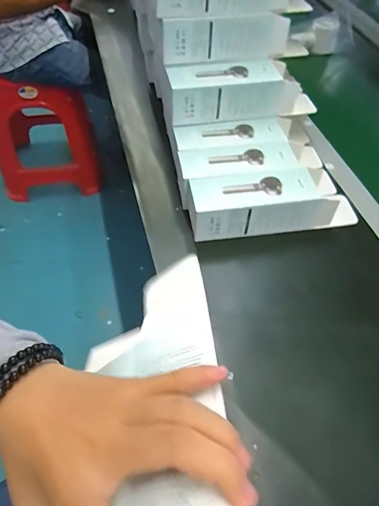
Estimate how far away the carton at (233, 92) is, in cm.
56.6
